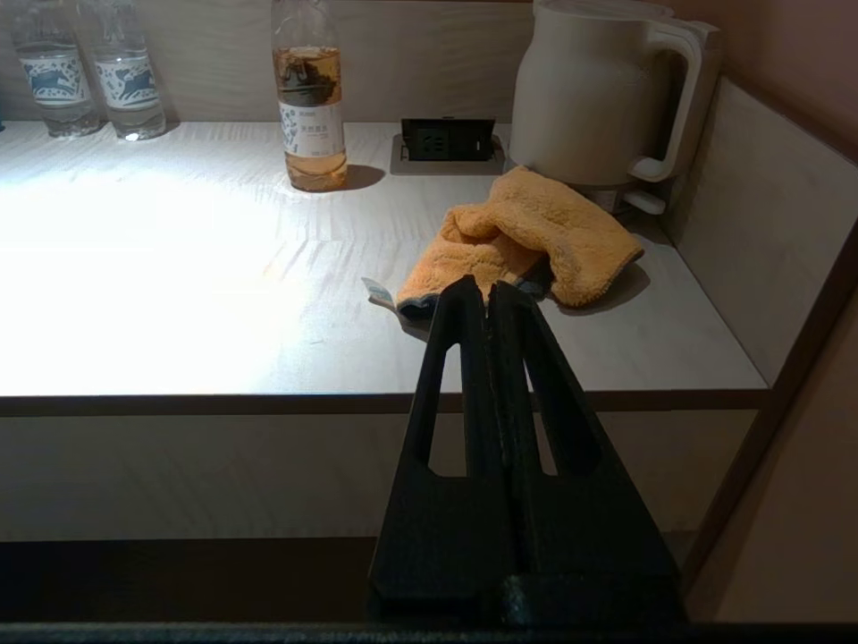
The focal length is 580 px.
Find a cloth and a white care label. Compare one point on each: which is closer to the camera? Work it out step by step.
Cloth: at (535, 222), depth ≈ 44.3 cm
White care label: at (122, 74), depth ≈ 66.3 cm
Comparison: 44.3 < 66.3
Closer: cloth
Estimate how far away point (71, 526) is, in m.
0.444
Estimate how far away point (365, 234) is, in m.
0.536
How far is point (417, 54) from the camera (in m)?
0.719
